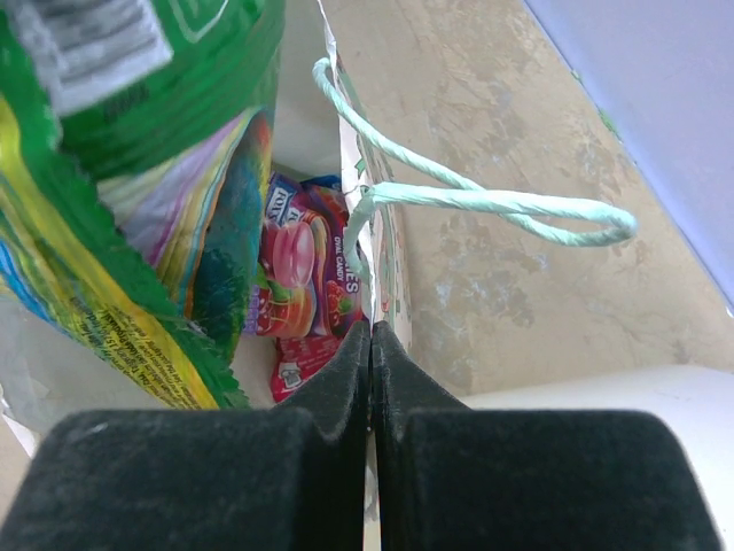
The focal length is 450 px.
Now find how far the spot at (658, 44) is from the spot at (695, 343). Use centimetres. about 28.1 centimeters
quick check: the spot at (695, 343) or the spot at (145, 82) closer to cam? the spot at (145, 82)
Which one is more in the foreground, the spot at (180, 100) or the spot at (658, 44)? the spot at (180, 100)
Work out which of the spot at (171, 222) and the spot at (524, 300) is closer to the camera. the spot at (171, 222)
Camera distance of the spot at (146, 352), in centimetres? about 8.6 centimeters
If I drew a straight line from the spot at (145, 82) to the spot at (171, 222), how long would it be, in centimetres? about 2.2 centimeters
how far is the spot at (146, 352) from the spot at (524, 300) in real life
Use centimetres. about 39.1 centimeters
